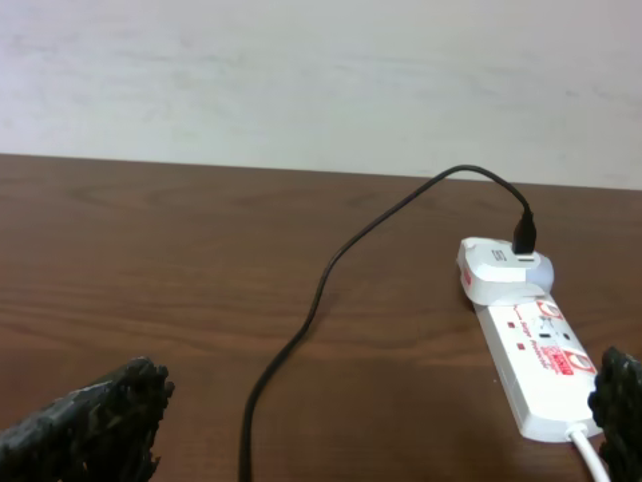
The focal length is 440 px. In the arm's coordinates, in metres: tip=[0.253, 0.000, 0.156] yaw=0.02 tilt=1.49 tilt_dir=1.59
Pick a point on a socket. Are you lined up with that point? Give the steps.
Socket: at (542, 355)
Where the gripper would land if it went straight down: below the picture
Gap right in the picture ≈ 0.124 m
Gap up in the picture ≈ 0.158 m
Picture right, in the arm's axes = (cos(yaw), sin(yaw)) = (cos(0.02), sin(0.02)) = (1.000, 0.020)
Picture up, in the arm's axes = (-sin(yaw), cos(yaw)) = (-0.020, 1.000)
Move = gap right × picture right + gap up × picture up = 0.124 × (1.000, 0.020) + 0.158 × (-0.020, 1.000) = (0.121, 0.160) m
New position = tip + move = (0.253, 0.000) + (0.121, 0.160) = (0.374, 0.160) m
Distance to move = √(0.121² + 0.160²) = 0.201 m
Lined up (within 0.02 m)? 0.201 ≥ 0.02, so no
